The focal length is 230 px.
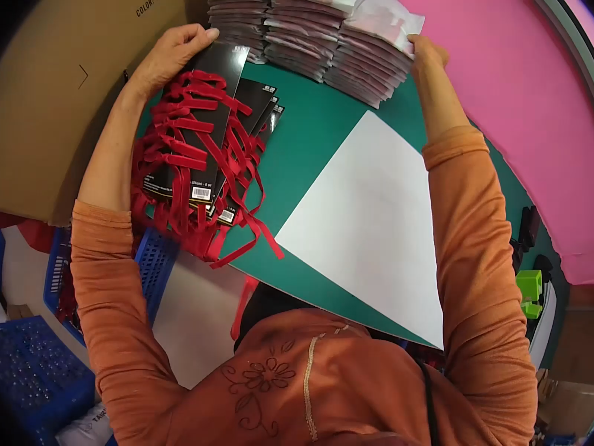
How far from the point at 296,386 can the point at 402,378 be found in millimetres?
110

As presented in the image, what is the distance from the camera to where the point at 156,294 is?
0.884 m

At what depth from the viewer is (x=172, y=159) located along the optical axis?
225 millimetres

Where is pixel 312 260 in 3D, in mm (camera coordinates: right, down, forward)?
(23, 57, 338)

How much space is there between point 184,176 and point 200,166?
0.023 meters

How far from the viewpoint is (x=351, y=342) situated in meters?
0.270

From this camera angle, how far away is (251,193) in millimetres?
339

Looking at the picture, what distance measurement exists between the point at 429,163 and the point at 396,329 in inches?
11.56

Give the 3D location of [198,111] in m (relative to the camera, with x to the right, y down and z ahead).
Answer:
(-0.119, -0.131, 0.229)

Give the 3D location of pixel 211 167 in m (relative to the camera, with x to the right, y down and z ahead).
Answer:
(-0.100, -0.064, 0.248)

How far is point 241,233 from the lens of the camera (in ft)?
1.067

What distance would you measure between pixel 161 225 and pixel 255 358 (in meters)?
0.225

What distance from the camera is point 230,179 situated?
0.895 feet

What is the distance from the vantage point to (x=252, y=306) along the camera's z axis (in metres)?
0.502

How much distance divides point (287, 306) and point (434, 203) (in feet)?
1.219

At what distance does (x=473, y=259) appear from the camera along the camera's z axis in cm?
15.3

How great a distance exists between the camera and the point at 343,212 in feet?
1.153
